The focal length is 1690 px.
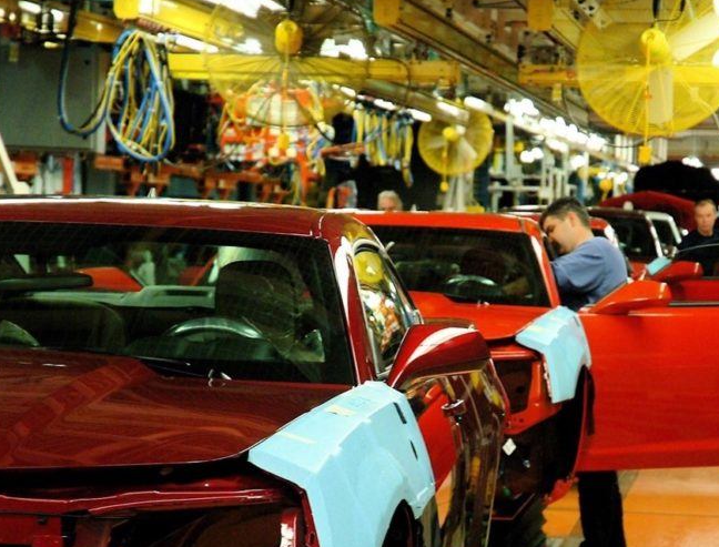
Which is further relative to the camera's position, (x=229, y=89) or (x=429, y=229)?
(x=229, y=89)

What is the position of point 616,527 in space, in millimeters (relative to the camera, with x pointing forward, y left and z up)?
(7543, -1151, -1138)

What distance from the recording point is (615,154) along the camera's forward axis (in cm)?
4560

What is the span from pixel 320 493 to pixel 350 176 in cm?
2129

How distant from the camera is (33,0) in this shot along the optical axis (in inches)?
525

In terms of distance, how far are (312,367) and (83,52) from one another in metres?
9.17

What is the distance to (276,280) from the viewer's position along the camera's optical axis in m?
4.45

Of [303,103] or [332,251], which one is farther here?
[303,103]

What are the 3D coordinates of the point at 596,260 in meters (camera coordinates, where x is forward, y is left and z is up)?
(8.32, -1.16, 0.06)

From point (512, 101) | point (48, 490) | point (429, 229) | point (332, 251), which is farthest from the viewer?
point (512, 101)

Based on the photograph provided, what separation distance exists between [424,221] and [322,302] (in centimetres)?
412

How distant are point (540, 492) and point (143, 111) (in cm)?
711

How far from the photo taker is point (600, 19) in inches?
475

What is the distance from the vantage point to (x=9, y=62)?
516 inches

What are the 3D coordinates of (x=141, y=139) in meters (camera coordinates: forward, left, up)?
(13.38, 1.73, 1.06)

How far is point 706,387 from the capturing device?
7.54 m

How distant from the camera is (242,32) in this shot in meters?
12.4

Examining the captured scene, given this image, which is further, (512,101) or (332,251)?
(512,101)

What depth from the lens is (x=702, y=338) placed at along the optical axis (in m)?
7.56

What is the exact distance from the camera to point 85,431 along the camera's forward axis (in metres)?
3.34

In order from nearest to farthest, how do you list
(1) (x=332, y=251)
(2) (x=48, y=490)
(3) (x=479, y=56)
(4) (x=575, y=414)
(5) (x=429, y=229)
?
(2) (x=48, y=490)
(1) (x=332, y=251)
(4) (x=575, y=414)
(5) (x=429, y=229)
(3) (x=479, y=56)

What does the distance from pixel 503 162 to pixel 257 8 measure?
2308 centimetres

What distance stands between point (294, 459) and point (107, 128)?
11556mm
